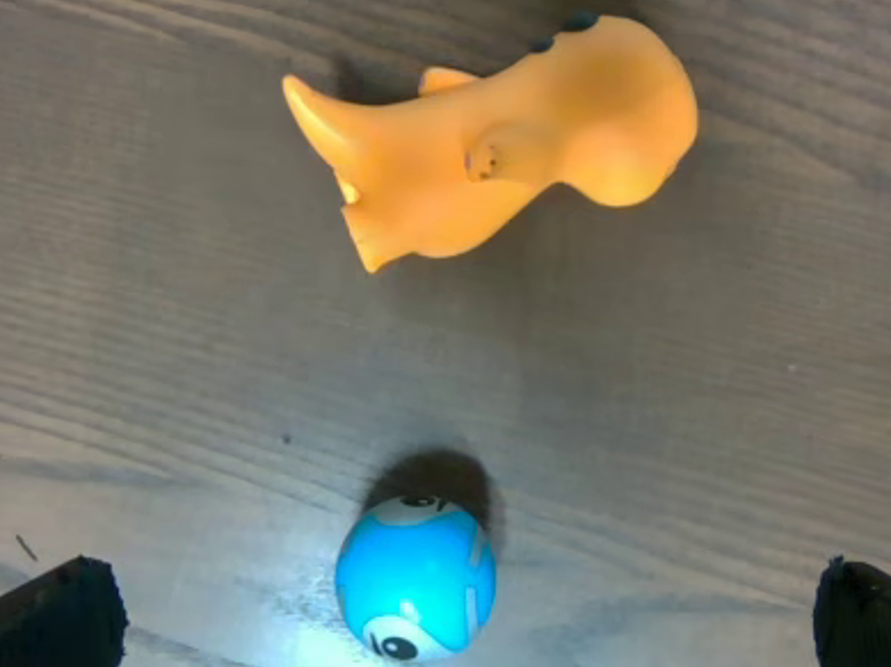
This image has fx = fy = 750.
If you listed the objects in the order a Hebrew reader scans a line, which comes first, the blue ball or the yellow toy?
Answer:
the yellow toy
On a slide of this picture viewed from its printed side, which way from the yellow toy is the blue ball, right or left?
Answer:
left
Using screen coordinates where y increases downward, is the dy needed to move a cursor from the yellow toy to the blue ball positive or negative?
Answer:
positive
